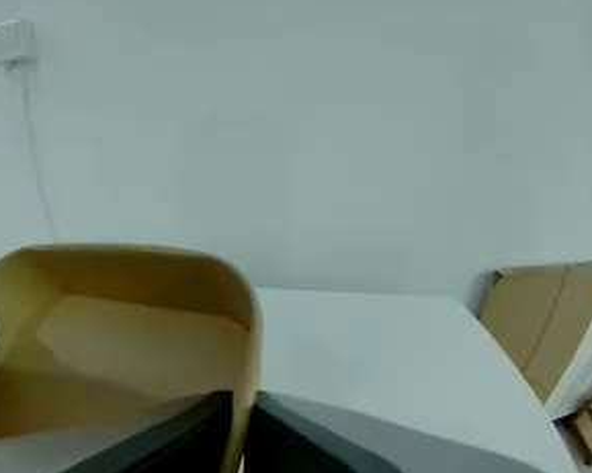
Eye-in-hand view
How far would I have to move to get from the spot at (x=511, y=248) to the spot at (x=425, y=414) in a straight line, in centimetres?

It comes to 57.9 cm.

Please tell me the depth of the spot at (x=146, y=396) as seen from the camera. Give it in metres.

I'd say 0.126 m.

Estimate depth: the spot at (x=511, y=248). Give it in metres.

Around 0.711 m.

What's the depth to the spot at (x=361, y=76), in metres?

Looks like 0.522 m.

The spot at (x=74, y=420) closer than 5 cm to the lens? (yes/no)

no

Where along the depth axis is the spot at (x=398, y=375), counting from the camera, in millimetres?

It's 370 mm away.

